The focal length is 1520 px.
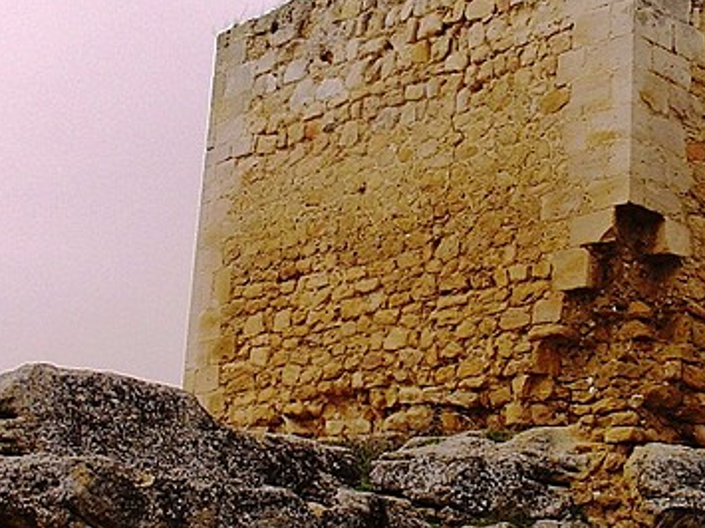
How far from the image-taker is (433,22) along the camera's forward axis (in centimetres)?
1025

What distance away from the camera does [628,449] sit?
333 inches

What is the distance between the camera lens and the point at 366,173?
10.4 metres

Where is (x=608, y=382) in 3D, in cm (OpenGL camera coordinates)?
(147, -68, -865)

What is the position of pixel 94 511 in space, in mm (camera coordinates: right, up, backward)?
(-1123, -1081, -6734)

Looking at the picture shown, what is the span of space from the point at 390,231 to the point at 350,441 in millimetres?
1457

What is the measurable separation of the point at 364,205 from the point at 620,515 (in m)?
3.11

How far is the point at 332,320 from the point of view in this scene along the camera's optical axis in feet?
33.8

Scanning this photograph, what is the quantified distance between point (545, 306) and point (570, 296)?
0.18 m

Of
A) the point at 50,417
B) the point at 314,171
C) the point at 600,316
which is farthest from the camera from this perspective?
the point at 314,171

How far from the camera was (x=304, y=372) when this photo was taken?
10.4m

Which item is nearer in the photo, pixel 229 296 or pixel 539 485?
pixel 539 485

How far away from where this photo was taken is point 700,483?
8224mm

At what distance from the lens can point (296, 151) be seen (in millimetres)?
11057

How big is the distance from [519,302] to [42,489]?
3393mm

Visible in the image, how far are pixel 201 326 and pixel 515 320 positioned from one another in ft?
10.1

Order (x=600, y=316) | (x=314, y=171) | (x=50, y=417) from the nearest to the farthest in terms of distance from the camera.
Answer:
(x=50, y=417)
(x=600, y=316)
(x=314, y=171)

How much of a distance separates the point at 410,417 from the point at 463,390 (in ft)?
1.44

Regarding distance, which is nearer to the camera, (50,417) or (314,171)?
(50,417)

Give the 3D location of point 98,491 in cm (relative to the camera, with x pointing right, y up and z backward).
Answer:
(-111, -100, -678)

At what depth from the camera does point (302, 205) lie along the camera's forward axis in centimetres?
1083

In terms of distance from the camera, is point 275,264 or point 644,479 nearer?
point 644,479

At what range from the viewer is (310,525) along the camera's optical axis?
727cm
